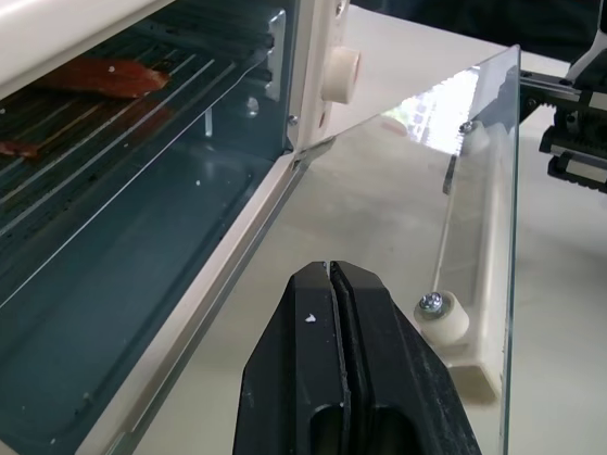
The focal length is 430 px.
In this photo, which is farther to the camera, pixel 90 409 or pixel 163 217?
pixel 163 217

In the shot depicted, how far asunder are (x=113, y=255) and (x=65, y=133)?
0.245 feet

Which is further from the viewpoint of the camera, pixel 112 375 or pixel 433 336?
pixel 112 375

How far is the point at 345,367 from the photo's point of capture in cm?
6.6

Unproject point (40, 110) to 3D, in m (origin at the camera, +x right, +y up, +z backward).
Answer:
(-0.137, 0.061, -0.219)

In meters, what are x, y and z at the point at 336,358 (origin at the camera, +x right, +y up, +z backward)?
(0.005, -0.020, -0.065)

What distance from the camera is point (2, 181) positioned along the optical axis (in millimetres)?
187

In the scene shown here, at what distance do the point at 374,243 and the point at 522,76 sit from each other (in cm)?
13.4

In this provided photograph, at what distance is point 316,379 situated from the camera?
0.202ft

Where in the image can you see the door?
(472,198)

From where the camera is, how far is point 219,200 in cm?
29.7

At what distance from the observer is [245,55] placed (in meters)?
0.270

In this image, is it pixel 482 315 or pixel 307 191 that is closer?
pixel 482 315

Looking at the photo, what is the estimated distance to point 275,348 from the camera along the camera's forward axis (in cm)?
6.8

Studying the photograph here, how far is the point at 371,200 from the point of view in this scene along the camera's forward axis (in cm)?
33.1

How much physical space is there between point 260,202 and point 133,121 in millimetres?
88

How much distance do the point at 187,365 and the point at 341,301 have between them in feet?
0.539

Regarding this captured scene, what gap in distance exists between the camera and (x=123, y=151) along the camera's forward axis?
215 mm
